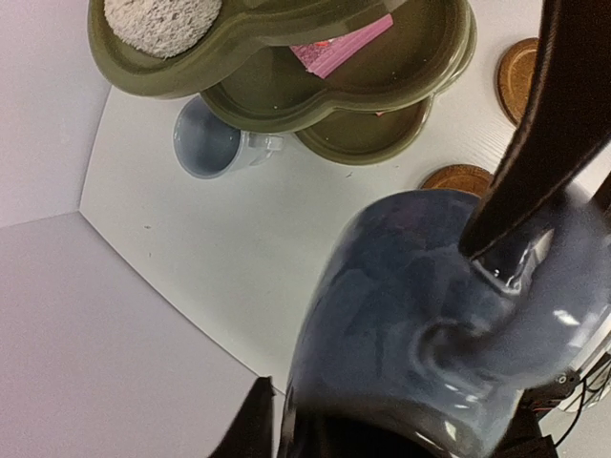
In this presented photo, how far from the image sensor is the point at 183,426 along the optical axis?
0.332 meters

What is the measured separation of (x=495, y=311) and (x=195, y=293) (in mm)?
458

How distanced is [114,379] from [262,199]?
30.1 centimetres

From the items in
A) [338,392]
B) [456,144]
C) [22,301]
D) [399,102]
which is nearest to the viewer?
[338,392]

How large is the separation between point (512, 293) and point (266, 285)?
0.370 meters

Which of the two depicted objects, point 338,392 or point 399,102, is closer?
point 338,392

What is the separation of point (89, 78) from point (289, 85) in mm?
425

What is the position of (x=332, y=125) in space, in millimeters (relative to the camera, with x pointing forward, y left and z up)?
(342, -40, 106)

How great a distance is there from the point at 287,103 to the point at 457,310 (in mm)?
199

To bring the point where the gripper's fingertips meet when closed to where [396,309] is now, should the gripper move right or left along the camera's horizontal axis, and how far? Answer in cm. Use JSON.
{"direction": "right", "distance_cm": 2.4}

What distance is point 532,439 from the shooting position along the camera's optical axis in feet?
0.814

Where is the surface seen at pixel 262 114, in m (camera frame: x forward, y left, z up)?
(0.236, 0.026, 0.082)

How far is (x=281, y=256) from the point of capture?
400 mm

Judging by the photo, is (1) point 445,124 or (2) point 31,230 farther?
(2) point 31,230

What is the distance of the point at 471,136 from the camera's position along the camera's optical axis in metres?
0.295

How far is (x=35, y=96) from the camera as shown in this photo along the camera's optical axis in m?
0.364

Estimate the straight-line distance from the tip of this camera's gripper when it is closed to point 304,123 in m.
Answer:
0.180

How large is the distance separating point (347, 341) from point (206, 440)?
1.222ft

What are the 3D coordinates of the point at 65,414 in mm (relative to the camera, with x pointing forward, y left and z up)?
(259, 261, -217)

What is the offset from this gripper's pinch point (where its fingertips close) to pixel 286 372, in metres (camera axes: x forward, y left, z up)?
(0.339, 0.013, -0.160)

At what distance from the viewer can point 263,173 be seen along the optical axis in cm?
38.9

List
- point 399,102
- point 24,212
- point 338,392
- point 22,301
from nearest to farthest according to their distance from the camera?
1. point 338,392
2. point 399,102
3. point 22,301
4. point 24,212

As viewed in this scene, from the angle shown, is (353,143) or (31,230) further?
(31,230)

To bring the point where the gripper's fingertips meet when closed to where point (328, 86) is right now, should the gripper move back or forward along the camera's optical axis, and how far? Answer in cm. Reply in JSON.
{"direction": "forward", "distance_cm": 12.1}

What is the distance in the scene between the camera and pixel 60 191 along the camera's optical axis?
50.6 cm

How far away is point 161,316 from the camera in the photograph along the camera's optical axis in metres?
0.471

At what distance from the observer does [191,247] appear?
453 mm
